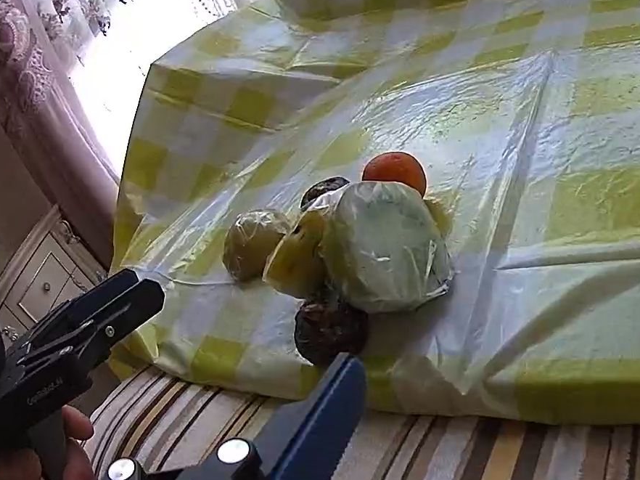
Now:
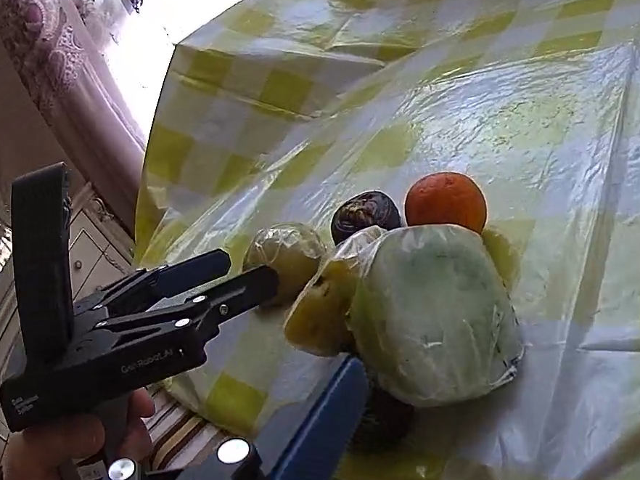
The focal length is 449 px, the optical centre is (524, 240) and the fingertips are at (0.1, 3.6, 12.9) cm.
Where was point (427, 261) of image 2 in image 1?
[379, 204]
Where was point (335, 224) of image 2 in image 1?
[304, 203]
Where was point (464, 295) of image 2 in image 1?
[407, 230]
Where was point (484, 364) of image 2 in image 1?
[422, 279]
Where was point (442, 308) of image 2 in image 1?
[390, 236]
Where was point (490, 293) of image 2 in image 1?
[427, 231]
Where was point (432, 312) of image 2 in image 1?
[382, 238]
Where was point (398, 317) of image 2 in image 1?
[357, 239]
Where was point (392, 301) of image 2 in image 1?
[354, 228]
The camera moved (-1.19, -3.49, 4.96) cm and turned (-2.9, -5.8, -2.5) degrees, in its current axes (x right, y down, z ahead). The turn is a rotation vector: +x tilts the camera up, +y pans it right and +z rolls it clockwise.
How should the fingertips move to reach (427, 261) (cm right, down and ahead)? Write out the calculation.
Same point in image 1: (379, 204)
Lens distortion: small
Without the rotation = (379, 204) rotated by (2.9, 5.8, 2.5) degrees = (429, 177)
Shift in y = 177 - 261 = -84 px
Pixels from centre = 177 - 240 = -63 px
Depth = (focal length · move down - pixels from centre · move ahead) / shift = (449 · (-3.49) - (-63) · 4.96) / (-84) = (-1567.01 - (-312.48)) / (-84) = -1254.53 / (-84) = 14.9 cm
Right of the camera = (x - centre x) · depth / focal length = (427 - 524) · 14.9 / 449 = -3.2 cm
Down from the camera = (y - centre y) · depth / focal length = (261 - 240) · 14.9 / 449 = 0.7 cm
From the fingertips = (right, down, depth) - fingertips = (-3.2, 0.7, 14.9) - (0.1, 3.6, 12.9) = (-3.3, -2.9, 2.0) cm
Between the fingers? no
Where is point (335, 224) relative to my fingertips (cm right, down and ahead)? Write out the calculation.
Same point in image 1: (304, 203)
Lens distortion: too large to triangulate
Estimated depth ≈ 22.6 cm
Right of the camera ≈ -10.2 cm
Down from the camera ≈ -0.9 cm
From the fingertips = (right, down, depth) - fingertips = (-10.2, -0.9, 22.6) - (0.1, 3.6, 12.9) = (-10.3, -4.5, 9.7) cm
Between the fingers? no
